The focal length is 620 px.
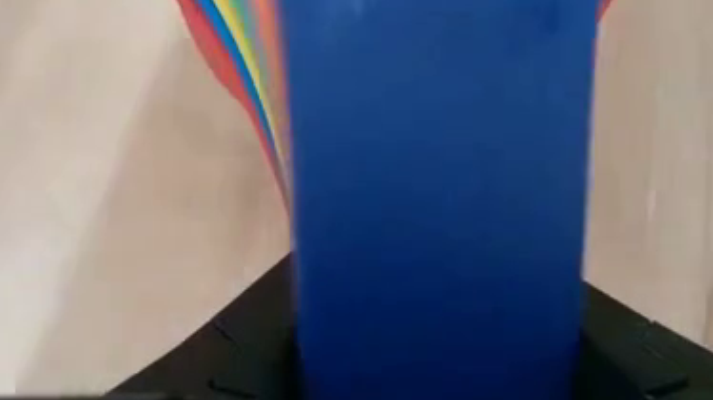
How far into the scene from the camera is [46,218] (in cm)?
18.0

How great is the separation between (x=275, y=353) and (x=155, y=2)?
0.547 ft

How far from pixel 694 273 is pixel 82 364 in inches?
7.17

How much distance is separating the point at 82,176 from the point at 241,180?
0.047 m

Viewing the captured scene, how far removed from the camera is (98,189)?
0.184 meters

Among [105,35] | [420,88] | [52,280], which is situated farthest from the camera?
[105,35]

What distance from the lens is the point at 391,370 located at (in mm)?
71

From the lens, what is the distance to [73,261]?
17.8cm

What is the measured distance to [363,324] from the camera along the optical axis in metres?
0.069

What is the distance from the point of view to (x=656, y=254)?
191 mm

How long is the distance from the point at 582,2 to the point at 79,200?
0.159m

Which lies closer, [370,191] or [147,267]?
[370,191]

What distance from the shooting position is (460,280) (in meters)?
0.069

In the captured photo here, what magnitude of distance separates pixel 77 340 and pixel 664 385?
156mm

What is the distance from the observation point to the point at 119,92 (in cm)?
19.2

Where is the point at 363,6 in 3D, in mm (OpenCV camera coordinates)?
(1, -20, 64)

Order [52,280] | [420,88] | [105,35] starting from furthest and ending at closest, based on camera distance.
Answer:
[105,35] → [52,280] → [420,88]

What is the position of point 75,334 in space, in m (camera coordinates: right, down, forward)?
(-0.078, 0.037, 0.173)

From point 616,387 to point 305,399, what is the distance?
0.034 metres

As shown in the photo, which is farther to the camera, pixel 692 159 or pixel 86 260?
pixel 692 159

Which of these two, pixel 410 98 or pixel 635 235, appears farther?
pixel 635 235

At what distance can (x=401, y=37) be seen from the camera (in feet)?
0.214

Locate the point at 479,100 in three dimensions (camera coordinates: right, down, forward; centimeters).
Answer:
(1.3, -1.1, 6.7)
